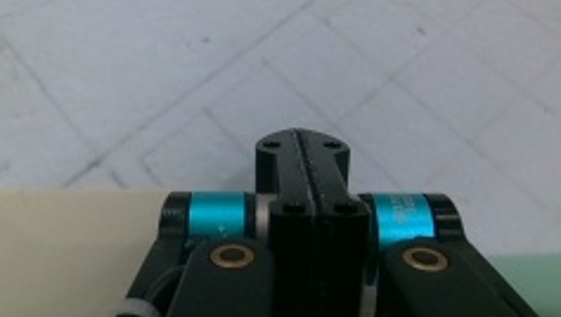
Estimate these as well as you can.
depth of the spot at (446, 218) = 0.081 metres
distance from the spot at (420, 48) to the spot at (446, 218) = 0.062 metres
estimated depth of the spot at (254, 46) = 0.131 metres
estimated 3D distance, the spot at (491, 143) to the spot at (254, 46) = 0.061 metres
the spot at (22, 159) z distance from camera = 0.118 metres
